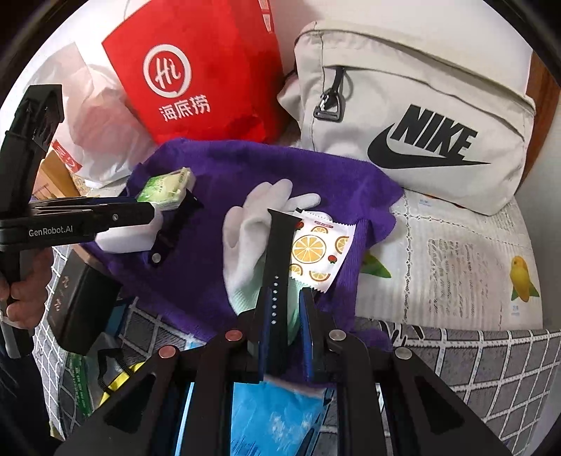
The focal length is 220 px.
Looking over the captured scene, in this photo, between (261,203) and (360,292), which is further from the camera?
(261,203)

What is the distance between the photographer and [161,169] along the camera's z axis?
0.290m

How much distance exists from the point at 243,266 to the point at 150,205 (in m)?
0.099

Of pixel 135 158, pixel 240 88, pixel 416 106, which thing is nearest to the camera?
pixel 416 106

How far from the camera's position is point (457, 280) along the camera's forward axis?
0.521 ft

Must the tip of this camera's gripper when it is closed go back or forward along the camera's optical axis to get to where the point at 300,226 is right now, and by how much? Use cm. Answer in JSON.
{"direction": "forward", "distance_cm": 6.4}

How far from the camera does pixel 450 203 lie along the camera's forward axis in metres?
0.204

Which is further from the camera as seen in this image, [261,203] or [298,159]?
[298,159]

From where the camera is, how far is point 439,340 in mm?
125

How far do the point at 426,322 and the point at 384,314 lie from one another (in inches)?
1.67

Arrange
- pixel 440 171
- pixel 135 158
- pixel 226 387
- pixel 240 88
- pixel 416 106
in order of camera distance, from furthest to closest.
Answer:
pixel 135 158
pixel 240 88
pixel 440 171
pixel 416 106
pixel 226 387

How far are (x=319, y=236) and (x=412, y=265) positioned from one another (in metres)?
0.095

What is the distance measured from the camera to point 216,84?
7.94 inches

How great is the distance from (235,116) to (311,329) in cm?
26.1

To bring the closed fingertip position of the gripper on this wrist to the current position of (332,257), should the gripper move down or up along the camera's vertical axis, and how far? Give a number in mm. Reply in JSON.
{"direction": "up", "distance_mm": 21}

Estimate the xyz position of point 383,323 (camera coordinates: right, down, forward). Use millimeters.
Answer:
(79, 68, 151)

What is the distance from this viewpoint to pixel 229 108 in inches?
9.10

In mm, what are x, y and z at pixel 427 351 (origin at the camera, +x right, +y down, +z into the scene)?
(112, 89, 125)

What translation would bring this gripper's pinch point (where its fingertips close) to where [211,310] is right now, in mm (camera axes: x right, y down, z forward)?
(-65, 27, 46)

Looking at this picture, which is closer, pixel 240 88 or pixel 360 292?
pixel 360 292

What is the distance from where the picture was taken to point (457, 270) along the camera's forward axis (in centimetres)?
16.4

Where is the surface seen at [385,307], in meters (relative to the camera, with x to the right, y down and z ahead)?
(0.086, 0.059, 0.163)

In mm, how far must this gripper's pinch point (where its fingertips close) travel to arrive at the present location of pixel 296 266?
46

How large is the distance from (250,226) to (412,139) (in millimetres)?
176

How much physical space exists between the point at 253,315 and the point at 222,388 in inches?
1.69

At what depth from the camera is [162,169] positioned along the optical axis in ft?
0.956

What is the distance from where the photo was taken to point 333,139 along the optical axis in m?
0.210
